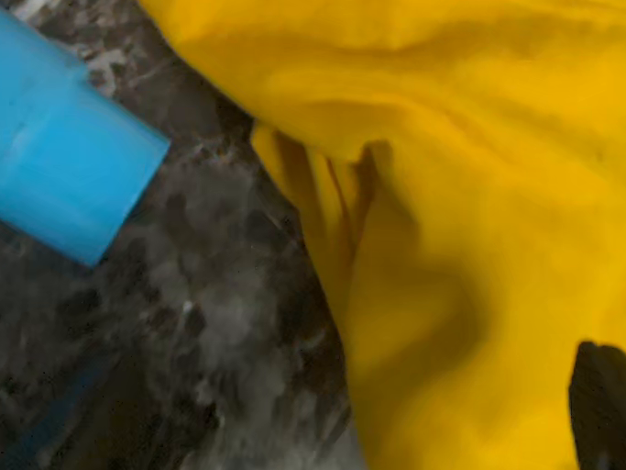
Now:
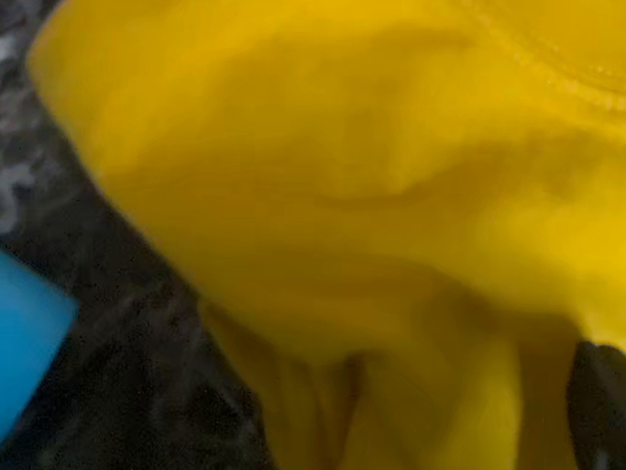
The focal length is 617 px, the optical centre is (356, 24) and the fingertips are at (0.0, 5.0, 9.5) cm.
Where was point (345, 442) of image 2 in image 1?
[365, 232]
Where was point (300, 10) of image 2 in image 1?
out of view
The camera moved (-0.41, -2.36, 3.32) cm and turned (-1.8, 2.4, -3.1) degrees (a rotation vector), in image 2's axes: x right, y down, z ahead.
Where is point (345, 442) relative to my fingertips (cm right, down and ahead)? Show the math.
In image 1: (365, 232)
Lens distortion: small
With the camera's turn undone = (365, 232) rotated by (1.8, -2.4, 3.1) degrees = (329, 210)
Shift in y = 210 - 442 = -232 px
Pixels from centre = 210 - 24 = 186 px
Depth = (focal length · move down - pixels from centre · move ahead) / shift = (617 · (-2.36) - 186 · 3.32) / (-232) = (-1456.12 - 617.52) / (-232) = -2073.64 / (-232) = 8.9 cm
Right of the camera ≈ -0.2 cm
Down from the camera ≈ 5.7 cm
Offset = (right, down, depth) - fingertips = (-0.2, 5.7, 8.9) - (0.0, 5.0, 9.5) = (-0.2, 0.7, -0.6) cm
Between the fingers? yes
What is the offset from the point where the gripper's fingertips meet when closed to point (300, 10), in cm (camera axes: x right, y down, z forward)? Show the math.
In image 1: out of view, so can't triangulate
Estimated depth ≈ 10.1 cm
Right of the camera = (x - centre x) · depth / focal length = (300 - 356) · 10.1 / 617 = -0.9 cm
Down from the camera = (y - centre y) · depth / focal length = (10 - 24) · 10.1 / 617 = -0.2 cm
Offset = (right, down, depth) - fingertips = (-0.9, -0.2, 10.1) - (0.0, 5.0, 9.5) = (-0.9, -5.2, 0.6) cm
Between the fingers? no
